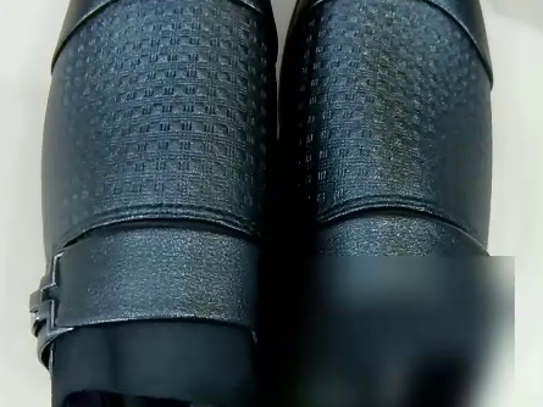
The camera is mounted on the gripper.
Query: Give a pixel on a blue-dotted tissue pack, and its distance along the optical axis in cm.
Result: not in the image
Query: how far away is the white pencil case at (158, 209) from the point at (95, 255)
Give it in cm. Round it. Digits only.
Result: not in this picture
Query: Find a small buckle and give the pixel.
Result: (46, 304)
